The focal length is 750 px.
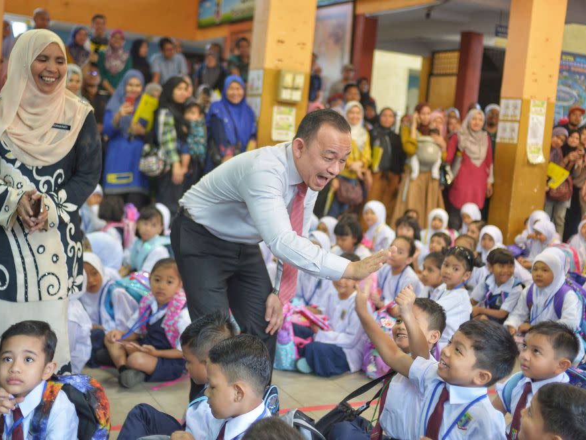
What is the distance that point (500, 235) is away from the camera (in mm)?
7023

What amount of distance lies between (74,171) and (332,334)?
2.18m

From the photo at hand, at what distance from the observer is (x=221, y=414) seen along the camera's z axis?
83.6 inches

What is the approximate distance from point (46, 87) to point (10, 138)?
0.73ft

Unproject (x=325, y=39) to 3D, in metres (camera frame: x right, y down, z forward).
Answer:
(0.48, -2.68, 11.07)

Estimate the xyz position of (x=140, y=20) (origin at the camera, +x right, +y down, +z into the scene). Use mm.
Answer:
(-2575, -3365, 12567)

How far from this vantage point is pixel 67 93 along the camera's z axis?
2.84 m

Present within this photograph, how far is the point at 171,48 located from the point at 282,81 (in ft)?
8.54

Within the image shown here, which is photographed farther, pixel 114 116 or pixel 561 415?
pixel 114 116

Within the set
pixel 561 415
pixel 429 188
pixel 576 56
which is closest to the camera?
pixel 561 415

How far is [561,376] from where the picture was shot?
2.80 metres

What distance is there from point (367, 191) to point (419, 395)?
5359 millimetres

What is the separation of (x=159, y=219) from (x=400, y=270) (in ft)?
5.56

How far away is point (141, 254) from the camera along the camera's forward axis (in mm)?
5104

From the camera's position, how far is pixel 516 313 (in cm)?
488

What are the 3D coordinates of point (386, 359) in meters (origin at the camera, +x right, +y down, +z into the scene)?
(0.33, 0.50, 2.66)

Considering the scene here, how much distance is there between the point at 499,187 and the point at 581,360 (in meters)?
4.62

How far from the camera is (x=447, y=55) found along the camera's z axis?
13.3 m

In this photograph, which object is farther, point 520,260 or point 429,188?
point 429,188

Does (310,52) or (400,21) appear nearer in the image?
(310,52)

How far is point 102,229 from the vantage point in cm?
568

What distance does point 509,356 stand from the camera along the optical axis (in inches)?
96.6

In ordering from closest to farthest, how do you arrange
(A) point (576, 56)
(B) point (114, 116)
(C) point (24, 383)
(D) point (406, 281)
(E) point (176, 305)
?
(C) point (24, 383), (E) point (176, 305), (D) point (406, 281), (B) point (114, 116), (A) point (576, 56)
